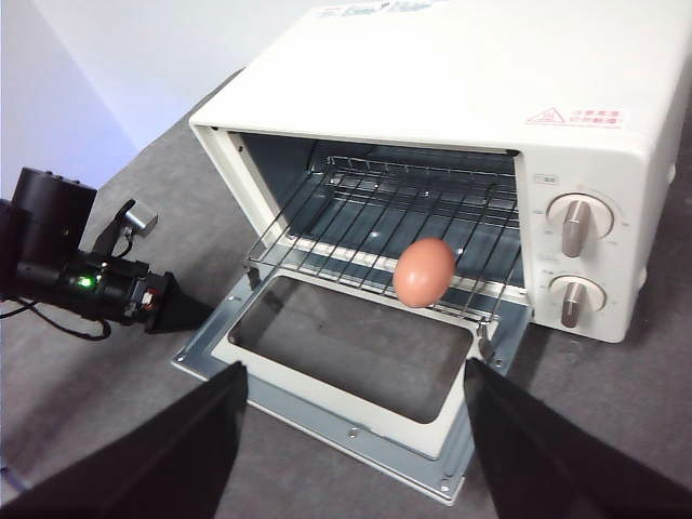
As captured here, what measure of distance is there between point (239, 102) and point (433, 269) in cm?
21.7

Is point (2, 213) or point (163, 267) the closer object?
point (2, 213)

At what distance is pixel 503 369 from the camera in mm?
378

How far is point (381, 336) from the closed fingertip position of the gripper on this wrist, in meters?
0.345

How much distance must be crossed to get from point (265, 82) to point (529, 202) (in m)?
0.252

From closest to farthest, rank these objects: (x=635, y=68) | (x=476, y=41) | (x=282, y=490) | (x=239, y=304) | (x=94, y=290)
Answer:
(x=635, y=68)
(x=476, y=41)
(x=282, y=490)
(x=94, y=290)
(x=239, y=304)

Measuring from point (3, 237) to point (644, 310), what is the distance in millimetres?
523

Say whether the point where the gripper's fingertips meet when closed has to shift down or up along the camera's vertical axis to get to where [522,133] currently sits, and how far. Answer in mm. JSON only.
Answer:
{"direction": "up", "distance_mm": 100}

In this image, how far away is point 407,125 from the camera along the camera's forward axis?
0.317 m

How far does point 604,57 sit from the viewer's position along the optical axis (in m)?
0.304

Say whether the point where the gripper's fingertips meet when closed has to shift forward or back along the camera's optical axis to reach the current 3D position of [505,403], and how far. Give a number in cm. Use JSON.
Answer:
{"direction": "back", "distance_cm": 2.9}

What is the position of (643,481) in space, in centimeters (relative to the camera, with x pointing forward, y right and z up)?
(7.0, 4.1, -3.2)

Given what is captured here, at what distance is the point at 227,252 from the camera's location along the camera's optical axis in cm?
61.8

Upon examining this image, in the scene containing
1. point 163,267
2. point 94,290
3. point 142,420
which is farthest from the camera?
point 163,267

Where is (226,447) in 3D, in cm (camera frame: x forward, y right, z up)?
(10.5, -2.8, -4.1)

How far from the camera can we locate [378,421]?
399 mm

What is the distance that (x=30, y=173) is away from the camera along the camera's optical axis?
40.0cm

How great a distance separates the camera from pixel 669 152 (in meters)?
0.323

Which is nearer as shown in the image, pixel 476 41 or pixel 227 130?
pixel 476 41

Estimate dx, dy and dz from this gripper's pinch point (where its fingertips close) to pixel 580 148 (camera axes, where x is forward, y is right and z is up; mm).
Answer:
(136, 118, 87)

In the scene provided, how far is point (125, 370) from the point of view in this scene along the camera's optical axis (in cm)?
52.8

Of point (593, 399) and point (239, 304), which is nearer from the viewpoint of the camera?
point (593, 399)

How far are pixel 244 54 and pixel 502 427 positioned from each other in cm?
89.6

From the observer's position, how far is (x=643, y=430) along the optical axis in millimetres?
344

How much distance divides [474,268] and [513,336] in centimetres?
9.4

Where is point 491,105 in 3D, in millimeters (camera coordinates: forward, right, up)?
(305, 85, 95)

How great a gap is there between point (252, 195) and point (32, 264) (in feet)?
0.642
